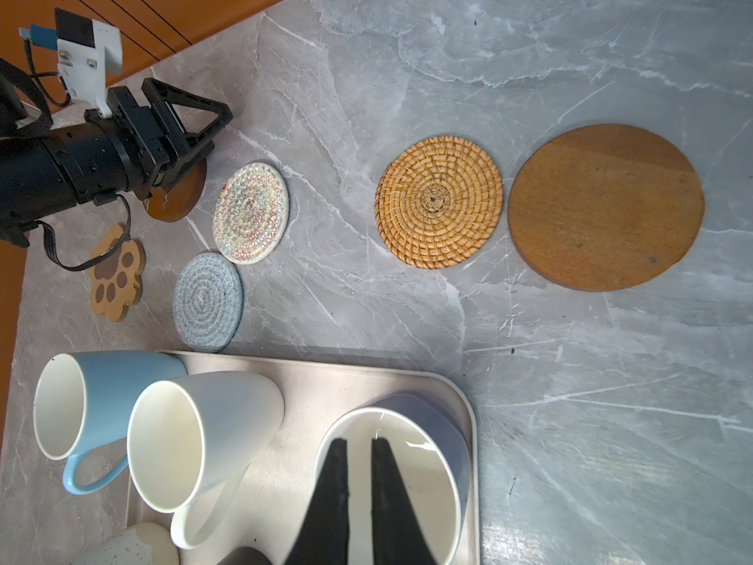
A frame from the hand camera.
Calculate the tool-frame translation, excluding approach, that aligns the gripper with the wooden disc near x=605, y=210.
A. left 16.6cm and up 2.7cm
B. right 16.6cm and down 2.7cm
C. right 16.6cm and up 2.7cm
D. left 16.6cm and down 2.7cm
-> C. right 16.6cm and up 2.7cm
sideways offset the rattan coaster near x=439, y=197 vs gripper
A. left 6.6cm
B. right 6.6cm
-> B. right 6.6cm
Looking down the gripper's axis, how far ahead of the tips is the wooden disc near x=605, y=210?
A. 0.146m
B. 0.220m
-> A. 0.146m
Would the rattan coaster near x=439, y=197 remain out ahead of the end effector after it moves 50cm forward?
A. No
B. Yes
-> A. No
